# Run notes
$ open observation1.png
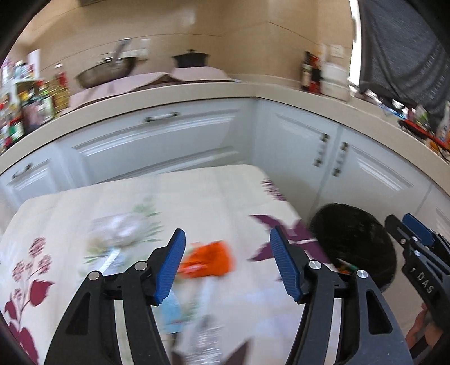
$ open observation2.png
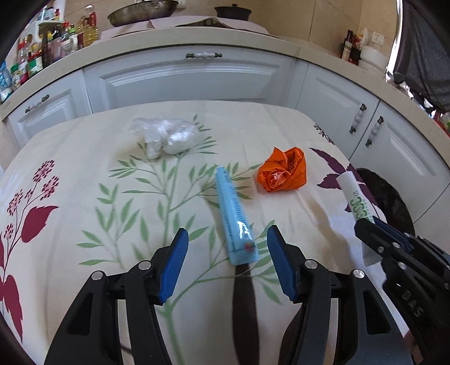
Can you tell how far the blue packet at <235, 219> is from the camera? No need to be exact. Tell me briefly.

0.14 meters, roughly.

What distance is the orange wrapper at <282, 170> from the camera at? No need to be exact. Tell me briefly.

Roughly 0.15 meters from the viewpoint.

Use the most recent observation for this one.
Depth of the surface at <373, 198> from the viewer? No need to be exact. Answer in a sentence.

Its depth is about 0.18 meters.

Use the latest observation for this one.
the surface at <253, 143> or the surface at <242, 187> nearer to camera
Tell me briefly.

Closer: the surface at <242, 187>

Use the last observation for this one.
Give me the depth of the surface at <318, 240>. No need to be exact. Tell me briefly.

Maybe 0.14 meters.

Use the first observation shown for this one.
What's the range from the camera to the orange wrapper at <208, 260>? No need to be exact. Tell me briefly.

0.18 meters.

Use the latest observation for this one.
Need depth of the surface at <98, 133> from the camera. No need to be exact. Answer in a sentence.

It's 0.22 meters away.

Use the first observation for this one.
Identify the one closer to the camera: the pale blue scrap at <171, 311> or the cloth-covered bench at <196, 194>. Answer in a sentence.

The pale blue scrap is the nearer one.

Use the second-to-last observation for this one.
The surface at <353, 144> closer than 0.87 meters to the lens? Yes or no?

yes

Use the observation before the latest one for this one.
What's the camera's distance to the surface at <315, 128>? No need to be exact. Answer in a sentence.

I'd say 0.50 meters.

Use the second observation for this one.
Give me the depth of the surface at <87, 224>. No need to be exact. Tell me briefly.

Depth: 0.12 meters.

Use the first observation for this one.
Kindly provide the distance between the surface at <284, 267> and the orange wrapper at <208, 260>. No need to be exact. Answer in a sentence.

I'd say 0.11 meters.

